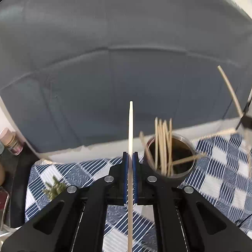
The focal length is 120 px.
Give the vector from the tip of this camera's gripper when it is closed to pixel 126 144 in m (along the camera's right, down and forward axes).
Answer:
(-0.001, 0.034, 0.318)

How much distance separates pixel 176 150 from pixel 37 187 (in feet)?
1.496

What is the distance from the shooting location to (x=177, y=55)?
0.831 ft

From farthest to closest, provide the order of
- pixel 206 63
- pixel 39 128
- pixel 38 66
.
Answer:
pixel 39 128 → pixel 206 63 → pixel 38 66

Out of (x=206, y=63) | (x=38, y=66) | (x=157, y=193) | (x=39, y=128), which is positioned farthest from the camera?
(x=39, y=128)

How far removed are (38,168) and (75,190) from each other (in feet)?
1.405

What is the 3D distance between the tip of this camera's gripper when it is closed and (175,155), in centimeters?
17.5

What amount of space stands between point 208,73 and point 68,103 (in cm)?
44.6

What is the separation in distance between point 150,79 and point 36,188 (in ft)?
1.674

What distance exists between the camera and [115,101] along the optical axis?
320 mm

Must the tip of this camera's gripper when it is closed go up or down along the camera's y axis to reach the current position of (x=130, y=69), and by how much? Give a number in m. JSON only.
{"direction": "up", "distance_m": 0.173}

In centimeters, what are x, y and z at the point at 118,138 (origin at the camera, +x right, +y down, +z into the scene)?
(-2.5, 4.4, 42.6)

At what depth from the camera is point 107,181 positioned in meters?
0.076

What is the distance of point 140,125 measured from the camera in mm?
400

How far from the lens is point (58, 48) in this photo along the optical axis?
19.6 cm

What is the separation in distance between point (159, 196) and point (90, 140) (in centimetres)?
37.6

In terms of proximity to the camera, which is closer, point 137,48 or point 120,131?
point 137,48

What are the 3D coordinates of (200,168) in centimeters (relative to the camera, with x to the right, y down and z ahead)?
(25.3, 14.7, 33.0)

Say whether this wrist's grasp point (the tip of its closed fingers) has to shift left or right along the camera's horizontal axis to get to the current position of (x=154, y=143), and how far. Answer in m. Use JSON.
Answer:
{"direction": "right", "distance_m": 0.057}

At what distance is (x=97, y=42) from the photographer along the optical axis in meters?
0.210

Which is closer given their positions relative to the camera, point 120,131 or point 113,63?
point 113,63

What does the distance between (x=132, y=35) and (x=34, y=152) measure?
0.552 metres

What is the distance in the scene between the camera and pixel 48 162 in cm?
37.6

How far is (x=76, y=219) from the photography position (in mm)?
51

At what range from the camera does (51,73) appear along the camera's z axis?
0.231 m

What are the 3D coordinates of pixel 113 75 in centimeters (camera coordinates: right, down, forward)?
(-3.2, -12.3, 26.9)

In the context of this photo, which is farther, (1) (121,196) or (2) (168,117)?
(2) (168,117)
